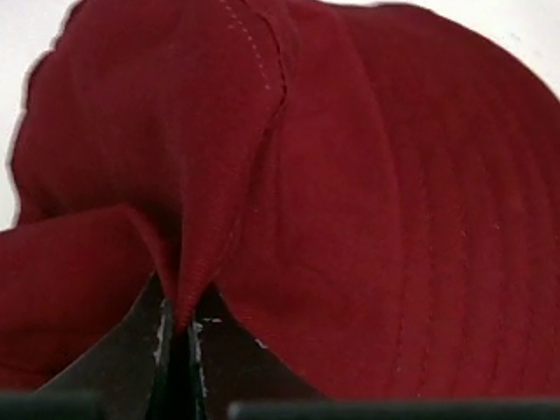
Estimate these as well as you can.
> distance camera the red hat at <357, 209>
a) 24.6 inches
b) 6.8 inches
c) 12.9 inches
b
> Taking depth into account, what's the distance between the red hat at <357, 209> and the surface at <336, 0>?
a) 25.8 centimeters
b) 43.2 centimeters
b
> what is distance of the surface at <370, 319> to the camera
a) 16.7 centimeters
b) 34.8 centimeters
a
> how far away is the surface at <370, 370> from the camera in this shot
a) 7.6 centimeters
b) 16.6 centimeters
b
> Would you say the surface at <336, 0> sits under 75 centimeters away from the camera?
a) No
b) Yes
b
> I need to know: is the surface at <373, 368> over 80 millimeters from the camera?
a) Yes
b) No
a
